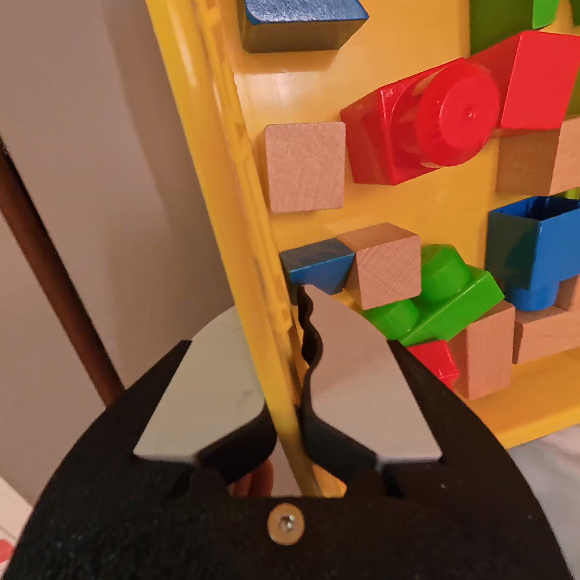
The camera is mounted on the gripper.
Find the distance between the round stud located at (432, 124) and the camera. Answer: about 3.7 in
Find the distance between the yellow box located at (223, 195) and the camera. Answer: about 2.4 in
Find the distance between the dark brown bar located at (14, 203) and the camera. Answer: about 6.1 in
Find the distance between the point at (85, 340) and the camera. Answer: about 7.2 in
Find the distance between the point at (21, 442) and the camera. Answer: about 7.3 in
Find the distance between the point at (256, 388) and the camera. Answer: about 3.0 in
